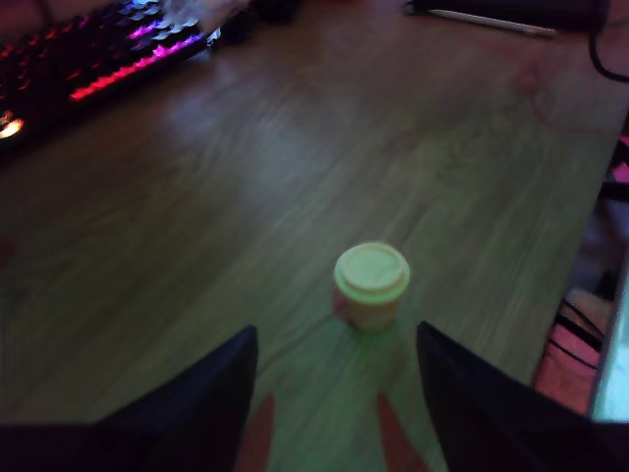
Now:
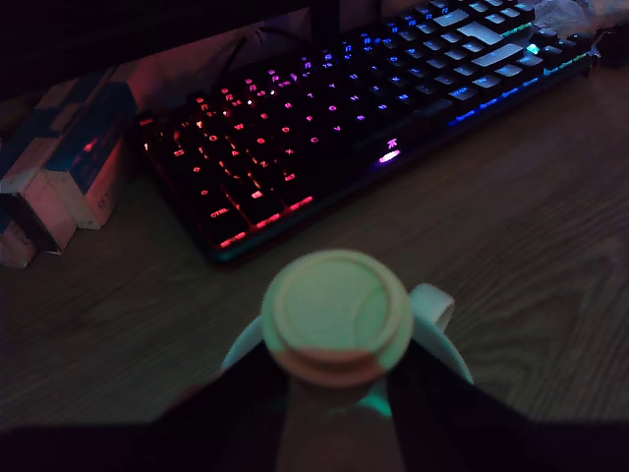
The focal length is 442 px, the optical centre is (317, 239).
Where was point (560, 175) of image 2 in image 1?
[167, 122]
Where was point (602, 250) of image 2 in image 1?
[178, 162]
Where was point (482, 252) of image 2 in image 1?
[87, 183]
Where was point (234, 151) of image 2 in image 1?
out of view
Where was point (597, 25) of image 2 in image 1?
[212, 16]
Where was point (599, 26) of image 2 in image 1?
[214, 16]
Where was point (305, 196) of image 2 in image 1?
out of view
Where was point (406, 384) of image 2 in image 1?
on the gripper
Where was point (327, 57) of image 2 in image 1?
out of view
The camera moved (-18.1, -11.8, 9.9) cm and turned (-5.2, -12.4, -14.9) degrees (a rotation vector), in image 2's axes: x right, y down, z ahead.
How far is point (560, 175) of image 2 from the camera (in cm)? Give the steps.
Match in image 1: (167, 122)
Lens distortion: small
Without the rotation = (167, 122) rotated by (5.2, 12.4, 14.9) degrees = (303, 61)
Shift in x = 303 - 560 = -257 px
Pixels from centre = 303 - 317 = -14 px
Depth = (focal length · move right - pixels from centre · move ahead) / shift = (442 · (-18.1) - (-14) · 9.9) / (-257) = (-8000.2 - (-138.6)) / (-257) = -7861.6 / (-257) = 30.6 cm
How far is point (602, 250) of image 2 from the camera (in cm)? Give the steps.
Match in image 1: (178, 162)
Lens distortion: small
Without the rotation = (178, 162) rotated by (5.2, 12.4, 14.9) degrees = (304, 103)
Shift in x = 304 - 602 = -298 px
Pixels from centre = 304 - 317 = -13 px
Depth = (focal length · move right - pixels from centre · move ahead) / shift = (442 · (-18.1) - (-13) · 9.9) / (-298) = (-8000.2 - (-128.7)) / (-298) = -7871.5 / (-298) = 26.4 cm
